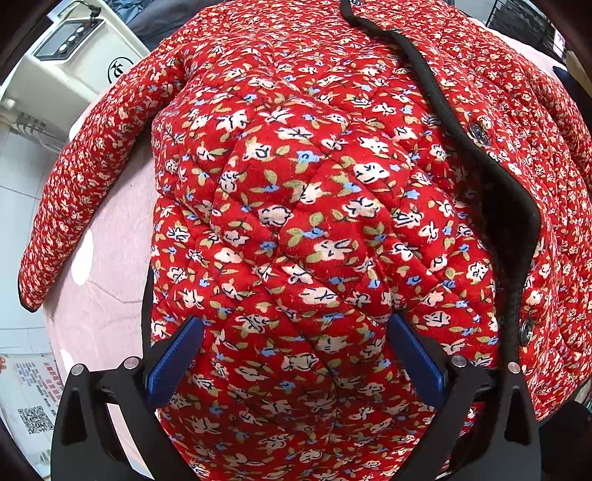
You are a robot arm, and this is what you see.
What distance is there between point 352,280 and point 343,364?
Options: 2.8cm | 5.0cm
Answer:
5.0cm
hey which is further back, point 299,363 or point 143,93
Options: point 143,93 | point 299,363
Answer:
point 143,93
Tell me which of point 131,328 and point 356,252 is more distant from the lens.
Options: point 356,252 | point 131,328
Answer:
point 131,328
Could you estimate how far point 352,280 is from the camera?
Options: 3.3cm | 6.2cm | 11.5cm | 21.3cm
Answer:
11.5cm
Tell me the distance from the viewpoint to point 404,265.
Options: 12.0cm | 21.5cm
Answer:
12.0cm
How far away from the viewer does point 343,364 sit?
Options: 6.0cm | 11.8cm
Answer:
11.8cm
